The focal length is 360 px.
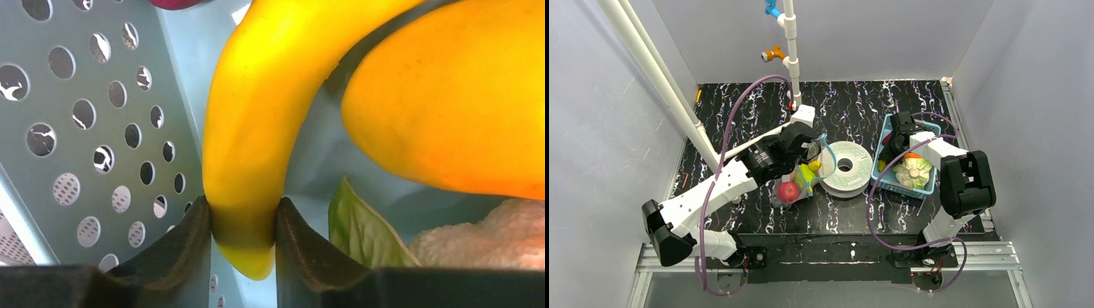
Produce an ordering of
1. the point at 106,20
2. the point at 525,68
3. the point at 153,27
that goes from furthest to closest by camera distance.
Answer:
the point at 153,27 > the point at 106,20 > the point at 525,68

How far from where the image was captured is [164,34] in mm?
132

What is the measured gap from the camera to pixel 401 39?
95 mm

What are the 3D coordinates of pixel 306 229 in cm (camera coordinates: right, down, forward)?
(1.0, 2.2, 10.5)

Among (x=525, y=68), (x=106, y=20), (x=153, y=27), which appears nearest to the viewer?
(x=525, y=68)

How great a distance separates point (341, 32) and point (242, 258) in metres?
0.091

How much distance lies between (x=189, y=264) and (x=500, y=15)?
0.287 feet

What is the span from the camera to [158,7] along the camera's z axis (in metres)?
0.117

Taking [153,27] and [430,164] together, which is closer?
[430,164]

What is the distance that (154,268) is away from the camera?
74 millimetres

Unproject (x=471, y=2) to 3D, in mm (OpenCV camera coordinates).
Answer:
(48, -37, 89)

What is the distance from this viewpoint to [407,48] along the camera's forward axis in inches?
3.63

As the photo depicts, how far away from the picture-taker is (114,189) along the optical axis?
106 millimetres

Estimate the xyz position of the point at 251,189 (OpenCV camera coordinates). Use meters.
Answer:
(-0.007, 0.012, 0.118)

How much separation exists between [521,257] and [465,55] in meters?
0.052

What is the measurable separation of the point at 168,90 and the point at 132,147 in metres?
0.030

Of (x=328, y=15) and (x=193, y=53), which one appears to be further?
(x=193, y=53)

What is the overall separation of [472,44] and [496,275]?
0.063 meters

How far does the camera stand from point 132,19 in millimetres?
115

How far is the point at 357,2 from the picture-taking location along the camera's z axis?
8.9 cm

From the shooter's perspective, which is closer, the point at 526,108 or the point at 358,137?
the point at 526,108

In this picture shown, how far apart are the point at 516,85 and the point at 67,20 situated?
0.108 meters

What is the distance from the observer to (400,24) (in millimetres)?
116
